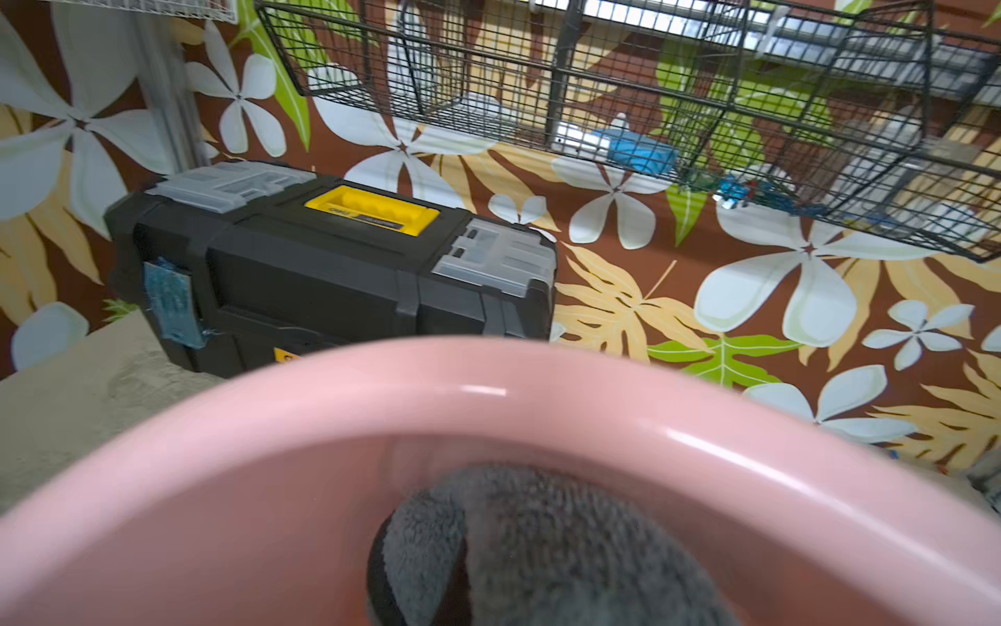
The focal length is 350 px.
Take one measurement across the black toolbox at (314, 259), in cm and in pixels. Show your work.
Real size ≈ 41.1 cm
Opposite edges: (111, 283), (538, 233)
Size in pixels = sqrt((538 - 111)^2 + (283 - 233)^2) = 430 px
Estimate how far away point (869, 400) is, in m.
0.49
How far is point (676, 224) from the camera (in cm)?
42.8
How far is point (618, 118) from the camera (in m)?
0.38
